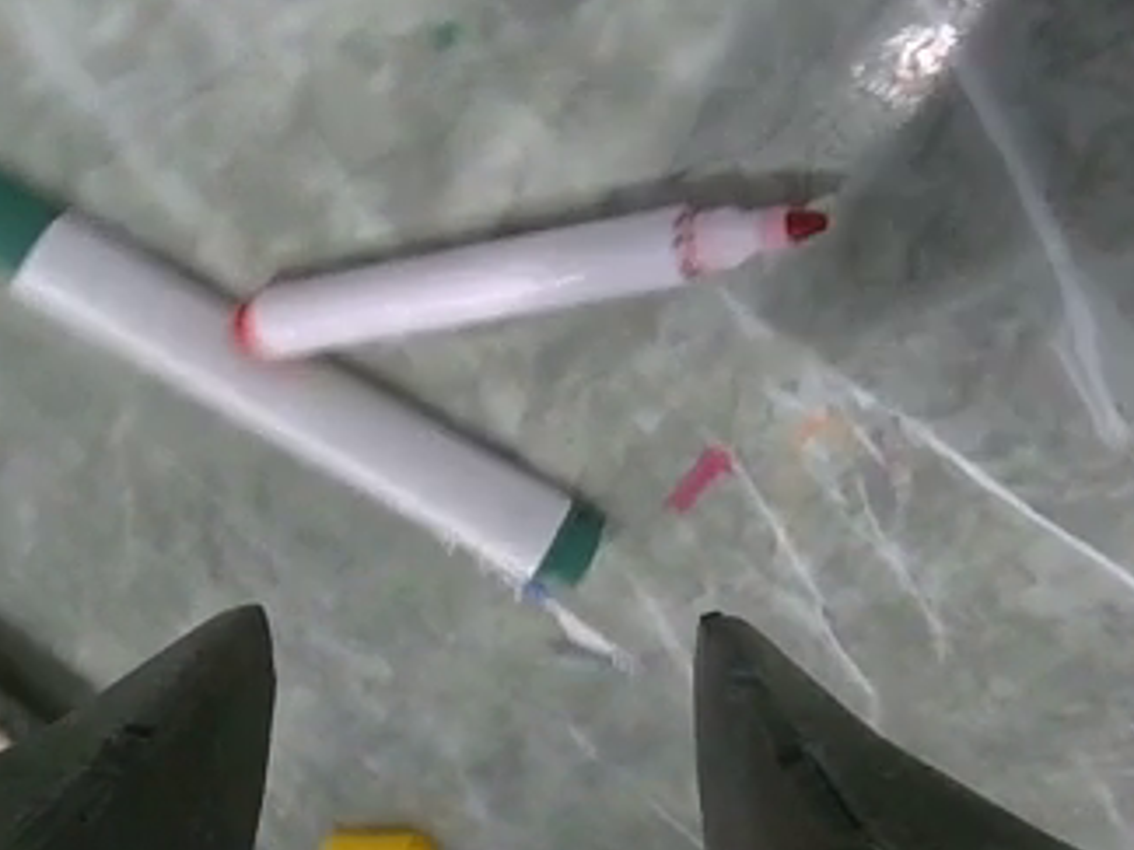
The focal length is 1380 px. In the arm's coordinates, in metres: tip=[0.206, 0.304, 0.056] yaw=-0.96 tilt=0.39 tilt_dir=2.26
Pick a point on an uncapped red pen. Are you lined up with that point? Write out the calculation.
Uncapped red pen: pixel (519, 281)
Going straight down, the gripper lands at: (634, 347)
Offset right in the picture ≈ -0.013 m
Offset up in the picture ≈ 0.013 m
Picture right, in the arm's axes = (cos(yaw), sin(yaw)) = (cos(-0.96), sin(-0.96)) = (0.574, -0.819)
Picture up, in the arm's axes = (-sin(yaw), cos(yaw)) = (0.819, 0.574)
Move = offset right × picture right + offset up × picture up = -0.013 × (0.574, -0.819) + 0.013 × (0.819, 0.574) = (0.003, 0.018) m
Goal = tip + move = (0.206, 0.304) + (0.003, 0.018) = (0.209, 0.322) m
Distance to move = √(0.003² + 0.018²) = 0.018 m
Lined up (within 0.02 m)? 0.018 < 0.02, so yes
